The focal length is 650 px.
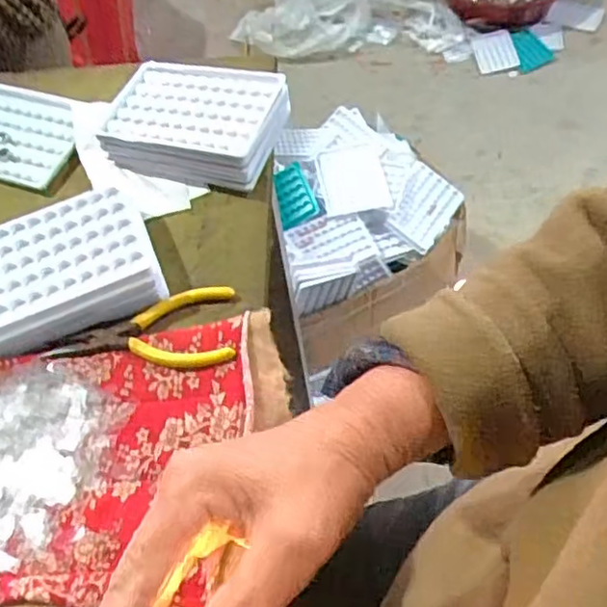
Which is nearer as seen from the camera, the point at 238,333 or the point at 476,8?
the point at 238,333

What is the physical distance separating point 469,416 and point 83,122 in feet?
1.337

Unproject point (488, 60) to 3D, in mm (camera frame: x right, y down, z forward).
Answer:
(455, -600, 1604)

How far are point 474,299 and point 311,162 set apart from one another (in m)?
0.708

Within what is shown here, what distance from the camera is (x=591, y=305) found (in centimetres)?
29.5

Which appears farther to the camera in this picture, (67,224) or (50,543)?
(67,224)

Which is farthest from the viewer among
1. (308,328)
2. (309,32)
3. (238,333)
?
(309,32)

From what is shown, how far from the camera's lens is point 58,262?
1.417 feet

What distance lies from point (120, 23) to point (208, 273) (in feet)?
3.838

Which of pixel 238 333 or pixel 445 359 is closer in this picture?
pixel 445 359

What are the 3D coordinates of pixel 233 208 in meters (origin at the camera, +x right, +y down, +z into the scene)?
(-0.052, -0.071, 0.489)

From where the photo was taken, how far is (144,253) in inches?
16.94

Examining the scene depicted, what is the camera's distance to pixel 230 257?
0.465m

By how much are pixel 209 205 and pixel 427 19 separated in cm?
138.0

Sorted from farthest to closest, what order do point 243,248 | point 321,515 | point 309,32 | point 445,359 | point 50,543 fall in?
point 309,32
point 243,248
point 50,543
point 445,359
point 321,515

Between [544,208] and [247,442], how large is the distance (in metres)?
1.268

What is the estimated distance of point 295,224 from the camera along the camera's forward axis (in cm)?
94.2

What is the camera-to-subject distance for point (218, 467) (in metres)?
0.252

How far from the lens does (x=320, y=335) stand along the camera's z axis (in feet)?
3.036

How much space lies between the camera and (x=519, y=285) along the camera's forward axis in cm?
30.3

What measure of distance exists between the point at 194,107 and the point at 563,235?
30.5 centimetres

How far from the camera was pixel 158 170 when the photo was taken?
0.500 m

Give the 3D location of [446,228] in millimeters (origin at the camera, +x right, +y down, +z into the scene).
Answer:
(212, -110, 962)
